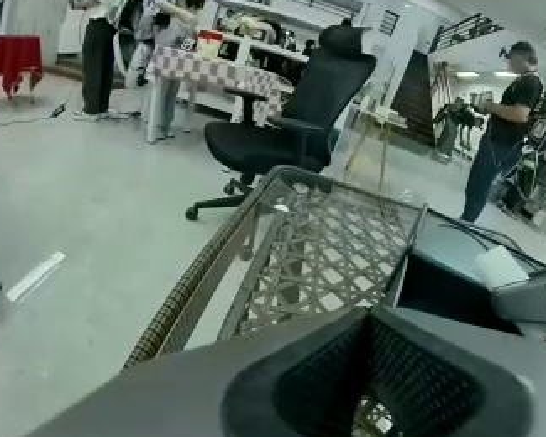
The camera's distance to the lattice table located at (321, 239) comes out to 1.2ft.
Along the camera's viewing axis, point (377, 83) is 16.8ft out.
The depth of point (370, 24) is 8.4ft.
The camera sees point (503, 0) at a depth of 5.4ft.
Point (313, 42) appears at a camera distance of 11.1ft.
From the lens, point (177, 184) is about 5.6ft away.
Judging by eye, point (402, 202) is 1.7ft from the camera.
